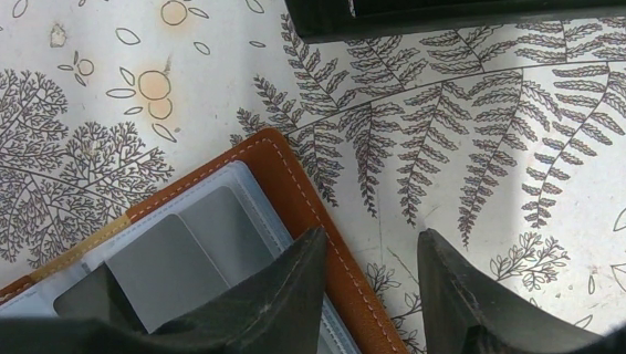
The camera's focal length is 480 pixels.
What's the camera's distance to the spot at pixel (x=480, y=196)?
~14.4 cm
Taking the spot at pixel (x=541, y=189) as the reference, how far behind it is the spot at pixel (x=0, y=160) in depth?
~3.9 cm
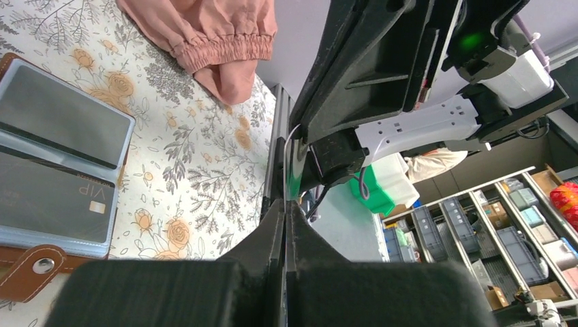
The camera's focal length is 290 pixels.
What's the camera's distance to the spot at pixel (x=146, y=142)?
~31.1 cm
